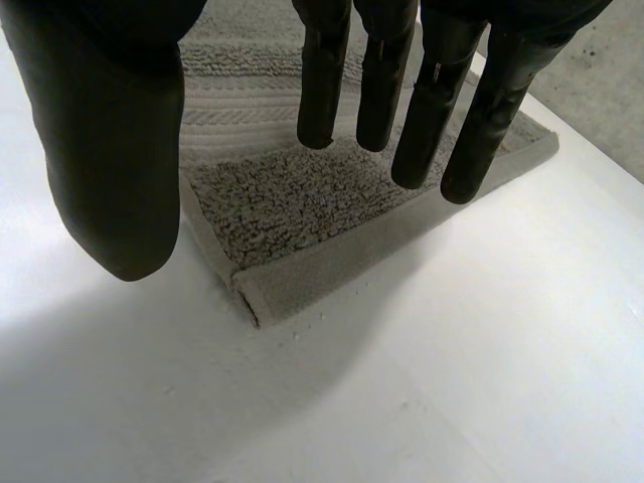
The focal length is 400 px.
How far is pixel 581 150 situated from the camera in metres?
0.49

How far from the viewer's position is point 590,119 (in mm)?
523

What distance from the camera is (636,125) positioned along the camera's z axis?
495 millimetres

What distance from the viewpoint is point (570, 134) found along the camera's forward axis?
1.693ft

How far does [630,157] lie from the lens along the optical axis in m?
0.51

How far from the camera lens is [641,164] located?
50.4cm

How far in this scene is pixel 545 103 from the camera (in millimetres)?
547
